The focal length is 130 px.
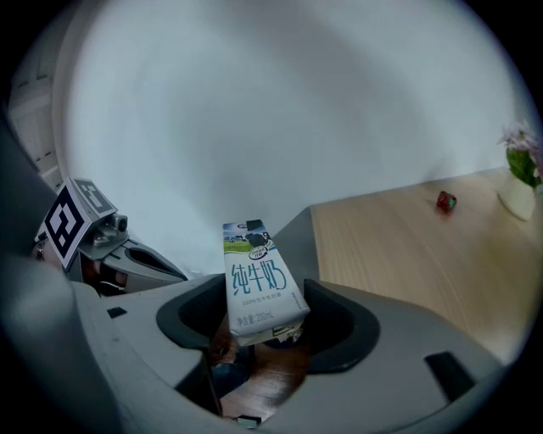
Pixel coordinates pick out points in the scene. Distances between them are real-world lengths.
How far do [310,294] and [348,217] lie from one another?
200 mm

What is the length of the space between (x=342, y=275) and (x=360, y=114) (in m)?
0.293

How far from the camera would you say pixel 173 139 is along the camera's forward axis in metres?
0.272

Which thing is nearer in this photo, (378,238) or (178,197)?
(378,238)

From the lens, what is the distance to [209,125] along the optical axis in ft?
0.804

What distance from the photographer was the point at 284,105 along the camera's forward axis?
20.4cm

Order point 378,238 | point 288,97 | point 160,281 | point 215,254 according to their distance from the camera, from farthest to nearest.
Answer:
point 215,254, point 288,97, point 378,238, point 160,281

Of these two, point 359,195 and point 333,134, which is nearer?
point 333,134

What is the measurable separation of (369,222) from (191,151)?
1.452 feet

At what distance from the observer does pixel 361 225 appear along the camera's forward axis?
200mm

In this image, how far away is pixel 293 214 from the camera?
13.39 inches

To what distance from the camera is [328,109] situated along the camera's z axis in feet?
0.631

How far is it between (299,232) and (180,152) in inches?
16.48

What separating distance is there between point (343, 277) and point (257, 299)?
0.411 ft

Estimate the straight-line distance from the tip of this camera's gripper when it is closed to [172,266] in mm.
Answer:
153

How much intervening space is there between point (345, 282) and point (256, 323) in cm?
12.8

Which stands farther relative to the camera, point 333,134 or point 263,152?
point 263,152

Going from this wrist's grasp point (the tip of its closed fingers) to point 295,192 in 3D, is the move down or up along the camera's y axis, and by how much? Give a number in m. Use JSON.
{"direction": "up", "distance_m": 0.107}

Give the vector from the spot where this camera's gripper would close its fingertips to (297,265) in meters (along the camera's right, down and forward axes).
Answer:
(0.105, 0.144, 0.360)

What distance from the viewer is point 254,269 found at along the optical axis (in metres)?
0.094

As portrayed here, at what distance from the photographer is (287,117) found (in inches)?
8.50

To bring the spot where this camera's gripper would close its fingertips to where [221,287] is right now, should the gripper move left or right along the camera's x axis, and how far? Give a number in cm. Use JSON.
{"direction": "left", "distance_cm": 3.1}

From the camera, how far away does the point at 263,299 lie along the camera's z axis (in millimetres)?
75

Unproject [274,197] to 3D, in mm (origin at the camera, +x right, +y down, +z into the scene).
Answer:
(6, -46, 322)

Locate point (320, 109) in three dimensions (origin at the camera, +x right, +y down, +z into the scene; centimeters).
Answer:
(9.3, -20.4, 19.6)

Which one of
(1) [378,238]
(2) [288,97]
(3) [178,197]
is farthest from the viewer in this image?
(3) [178,197]

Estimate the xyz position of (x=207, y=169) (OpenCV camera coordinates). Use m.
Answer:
(-0.174, -0.124, 0.309)
